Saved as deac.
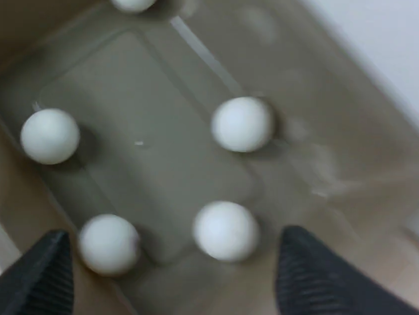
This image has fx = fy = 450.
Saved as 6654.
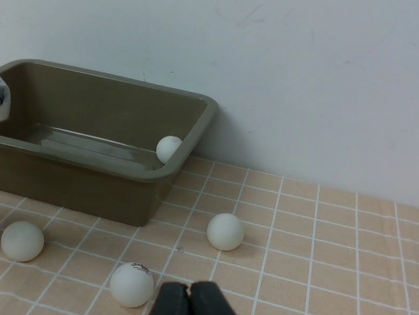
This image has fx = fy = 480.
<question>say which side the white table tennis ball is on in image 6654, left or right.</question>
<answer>Left</answer>
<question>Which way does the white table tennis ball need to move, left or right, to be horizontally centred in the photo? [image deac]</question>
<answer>Right</answer>
